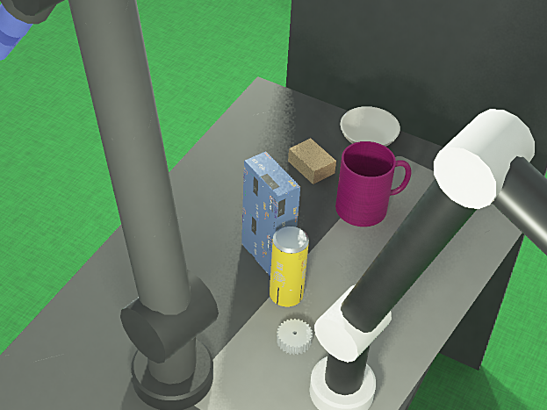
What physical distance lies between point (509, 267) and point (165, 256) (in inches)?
44.03

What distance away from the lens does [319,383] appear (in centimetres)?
137.1

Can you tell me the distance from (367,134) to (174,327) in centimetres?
67.8

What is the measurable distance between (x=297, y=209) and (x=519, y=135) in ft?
1.805

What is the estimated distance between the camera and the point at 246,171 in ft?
4.822

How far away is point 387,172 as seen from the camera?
162.6 centimetres

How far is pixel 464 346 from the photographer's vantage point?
7.709 feet

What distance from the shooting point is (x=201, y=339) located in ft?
4.786

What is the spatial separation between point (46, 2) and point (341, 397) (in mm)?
657

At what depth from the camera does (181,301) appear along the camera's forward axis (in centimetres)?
125.4

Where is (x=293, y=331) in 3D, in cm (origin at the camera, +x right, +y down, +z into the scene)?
(3.0, 18.8, 145.2)

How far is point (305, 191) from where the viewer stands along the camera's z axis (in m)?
1.686

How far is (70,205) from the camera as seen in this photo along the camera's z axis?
2.710m

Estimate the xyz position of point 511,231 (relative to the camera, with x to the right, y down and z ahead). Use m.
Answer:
(0.400, 0.044, 1.640)

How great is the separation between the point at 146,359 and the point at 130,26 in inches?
21.88

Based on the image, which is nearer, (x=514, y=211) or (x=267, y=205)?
(x=514, y=211)

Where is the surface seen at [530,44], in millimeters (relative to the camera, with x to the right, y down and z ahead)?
(458, -286, 1736)

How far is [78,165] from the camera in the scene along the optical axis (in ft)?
9.258

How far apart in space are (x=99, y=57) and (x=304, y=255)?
20.61 inches
